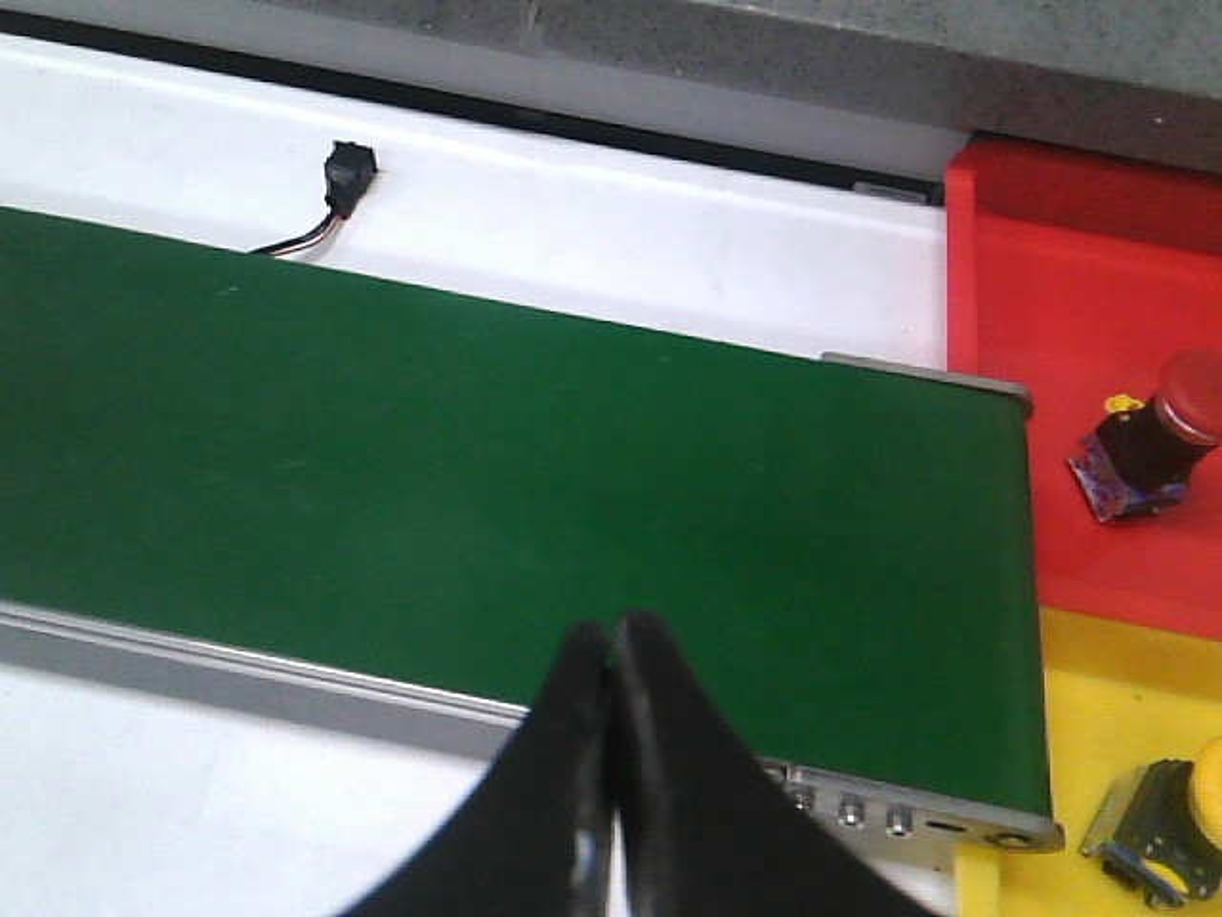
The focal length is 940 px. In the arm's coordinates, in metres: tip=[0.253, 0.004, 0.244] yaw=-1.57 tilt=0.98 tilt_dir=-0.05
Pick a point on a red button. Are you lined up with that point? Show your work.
Red button: pixel (1190, 381)
Where the gripper would land if lowered vertically: below the image
Error right in the image: about 0.219 m
Error up in the image: about 0.174 m
Image right, in the arm's axes = (cos(yaw), sin(yaw)) = (cos(-1.57), sin(-1.57)) = (0.001, -1.000)
Image up, in the arm's axes = (-sin(yaw), cos(yaw)) = (1.000, 0.001)
Move = error right * image right + error up * image up = 0.219 * (0.001, -1.000) + 0.174 * (1.000, 0.001) = (0.174, -0.219) m
New position = tip + move = (0.253, 0.004) + (0.174, -0.219) = (0.427, -0.215) m
Distance to move = sqrt(0.174^2 + (-0.219)^2) = 0.280 m
Lined up (within 0.02 m)? 0.280 >= 0.02, so no
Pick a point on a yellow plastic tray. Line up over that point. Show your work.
Yellow plastic tray: pixel (1135, 692)
Where the gripper would land if lowered vertically: below the image
Error right in the image: about 0.210 m
Error up in the image: about 0.087 m
Image right, in the arm's axes = (cos(yaw), sin(yaw)) = (cos(-1.57), sin(-1.57)) = (0.001, -1.000)
Image up, in the arm's axes = (-sin(yaw), cos(yaw)) = (1.000, 0.001)
Move = error right * image right + error up * image up = 0.210 * (0.001, -1.000) + 0.087 * (1.000, 0.001) = (0.087, -0.210) m
New position = tip + move = (0.253, 0.004) + (0.087, -0.210) = (0.340, -0.206) m
Distance to move = sqrt(0.087^2 + (-0.210)^2) = 0.227 m
Already lined up (within 0.02 m)? 0.227 >= 0.02, so no
